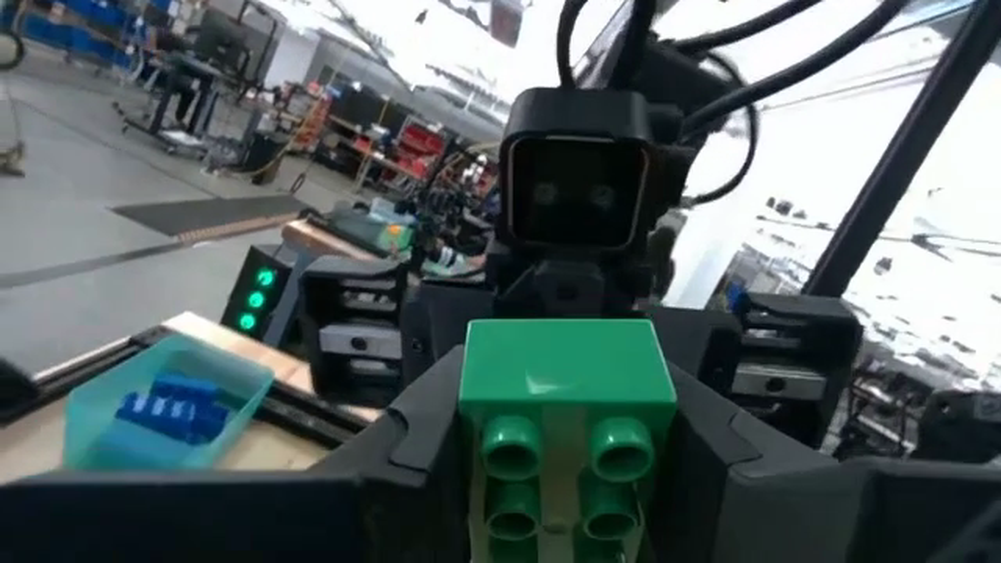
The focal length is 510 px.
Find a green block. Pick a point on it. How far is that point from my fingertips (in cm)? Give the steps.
Where the fingertips would meet: at (550, 374), depth ≈ 11.0 cm
Green block: at (568, 401), depth ≈ 7.3 cm
Ahead = object depth - fingertip depth = 7.3 - 11.0 = -3.7 cm
Right of the fingertips ≈ -0.1 cm
Down from the fingertips ≈ -0.3 cm
Distance = √(ahead² + right² + down²) = √((-3.7)² + (-0.1)² + (-0.3)²) = 3.7 cm
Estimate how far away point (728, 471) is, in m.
0.061
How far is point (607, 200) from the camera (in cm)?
17.0
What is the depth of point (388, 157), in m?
5.622
